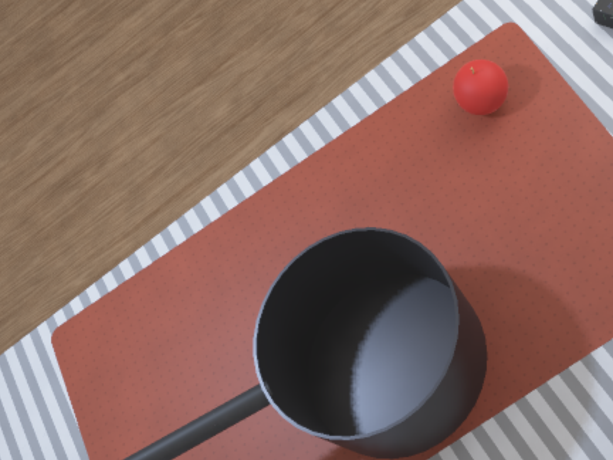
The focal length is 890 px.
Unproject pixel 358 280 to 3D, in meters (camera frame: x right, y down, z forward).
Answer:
(0.055, 0.053, 0.939)

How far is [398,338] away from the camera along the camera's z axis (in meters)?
0.91

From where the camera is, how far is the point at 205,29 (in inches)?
89.50

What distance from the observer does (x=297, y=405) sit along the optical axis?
870 mm

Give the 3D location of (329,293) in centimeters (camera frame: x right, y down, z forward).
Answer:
(2.5, 6.6, 93.3)

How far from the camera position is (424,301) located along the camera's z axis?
2.987ft

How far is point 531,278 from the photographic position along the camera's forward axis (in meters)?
0.88

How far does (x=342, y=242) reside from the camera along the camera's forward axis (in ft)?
2.84

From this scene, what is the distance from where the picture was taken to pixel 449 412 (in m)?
0.81

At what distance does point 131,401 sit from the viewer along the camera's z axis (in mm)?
1018

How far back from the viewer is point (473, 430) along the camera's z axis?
84.1 centimetres
